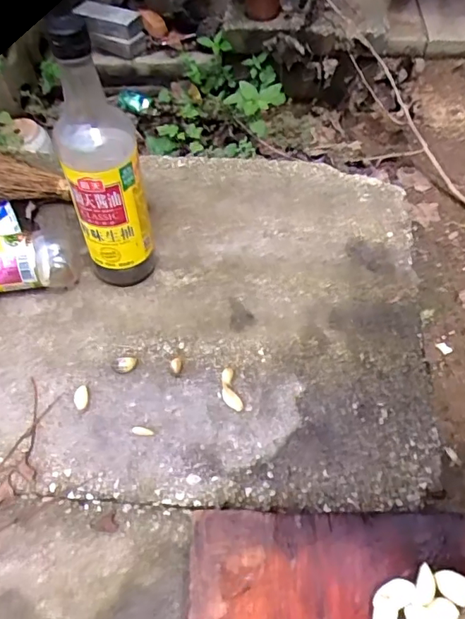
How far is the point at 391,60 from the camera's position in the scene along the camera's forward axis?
190.9cm

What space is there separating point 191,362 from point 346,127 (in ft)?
4.796

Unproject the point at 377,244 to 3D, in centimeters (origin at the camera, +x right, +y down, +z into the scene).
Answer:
(17.5, -7.8, 63.4)

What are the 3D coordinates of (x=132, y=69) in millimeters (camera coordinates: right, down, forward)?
(-302, -724, 1570)

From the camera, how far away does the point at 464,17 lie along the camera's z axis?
2.229 m

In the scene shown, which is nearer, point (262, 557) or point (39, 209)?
point (262, 557)

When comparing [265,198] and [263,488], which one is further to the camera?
[265,198]

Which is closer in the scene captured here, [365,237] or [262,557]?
[262,557]

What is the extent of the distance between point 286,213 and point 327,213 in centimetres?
5.2

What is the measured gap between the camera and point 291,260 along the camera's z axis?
2.019ft

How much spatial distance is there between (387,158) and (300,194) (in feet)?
3.475

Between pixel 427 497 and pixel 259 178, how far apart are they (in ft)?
1.433

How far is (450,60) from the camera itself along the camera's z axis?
2033 millimetres

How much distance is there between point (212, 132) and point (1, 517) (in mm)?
1295

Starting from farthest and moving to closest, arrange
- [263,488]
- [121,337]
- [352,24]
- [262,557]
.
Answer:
1. [352,24]
2. [121,337]
3. [263,488]
4. [262,557]

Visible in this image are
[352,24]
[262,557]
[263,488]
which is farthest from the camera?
[352,24]

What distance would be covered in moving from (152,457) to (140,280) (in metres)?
0.208

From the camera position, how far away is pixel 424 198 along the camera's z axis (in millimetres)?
1547

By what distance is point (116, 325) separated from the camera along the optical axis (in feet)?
1.840

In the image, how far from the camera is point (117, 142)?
450 millimetres

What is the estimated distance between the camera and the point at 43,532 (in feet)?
1.427

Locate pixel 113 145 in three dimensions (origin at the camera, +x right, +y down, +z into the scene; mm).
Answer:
(-101, -140, 446)

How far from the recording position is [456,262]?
1.361 m
